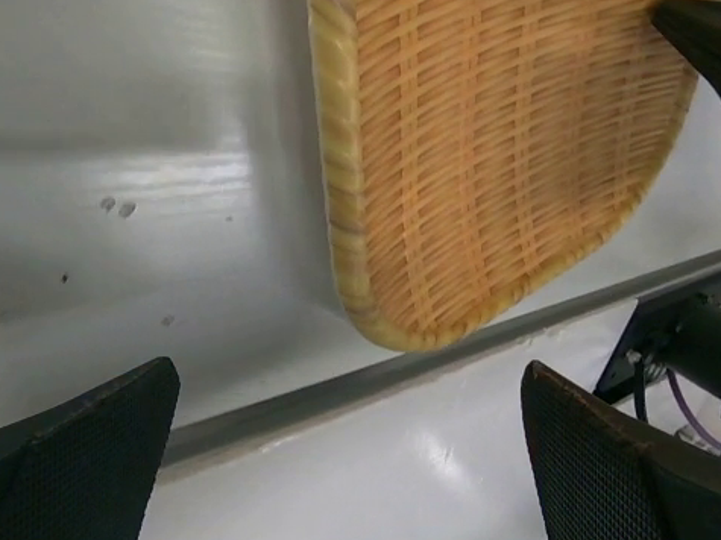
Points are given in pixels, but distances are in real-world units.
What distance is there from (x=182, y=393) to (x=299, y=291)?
0.165 ft

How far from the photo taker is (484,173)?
0.729 feet

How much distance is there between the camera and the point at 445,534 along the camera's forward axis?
39.3 centimetres

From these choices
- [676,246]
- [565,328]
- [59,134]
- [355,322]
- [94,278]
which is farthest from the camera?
[676,246]

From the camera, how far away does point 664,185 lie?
13.82 inches

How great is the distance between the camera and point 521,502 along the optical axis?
46.9 centimetres

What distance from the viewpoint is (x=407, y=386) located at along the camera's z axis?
26.4cm

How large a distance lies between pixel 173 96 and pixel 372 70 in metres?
0.053

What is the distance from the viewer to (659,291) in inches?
16.47

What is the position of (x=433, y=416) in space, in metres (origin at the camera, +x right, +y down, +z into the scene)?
(0.036, 0.073, 0.293)

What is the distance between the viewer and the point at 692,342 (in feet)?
1.472

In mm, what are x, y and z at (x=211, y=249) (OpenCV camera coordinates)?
(-43, -6, 172)

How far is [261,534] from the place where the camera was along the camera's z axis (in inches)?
9.79

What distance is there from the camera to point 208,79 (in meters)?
0.148

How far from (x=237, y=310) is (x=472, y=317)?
3.85 inches

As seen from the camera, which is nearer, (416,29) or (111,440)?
(111,440)

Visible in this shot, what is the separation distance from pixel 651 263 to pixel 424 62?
0.296 metres

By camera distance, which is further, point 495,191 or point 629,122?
point 629,122

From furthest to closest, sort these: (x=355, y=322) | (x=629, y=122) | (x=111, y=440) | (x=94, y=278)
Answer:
1. (x=629, y=122)
2. (x=355, y=322)
3. (x=94, y=278)
4. (x=111, y=440)

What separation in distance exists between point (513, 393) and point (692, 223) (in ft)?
0.635

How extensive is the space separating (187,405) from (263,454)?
0.042 meters

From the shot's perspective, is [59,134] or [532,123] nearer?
[59,134]

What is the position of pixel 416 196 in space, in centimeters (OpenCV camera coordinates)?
(1.8, -2.4, 19.7)
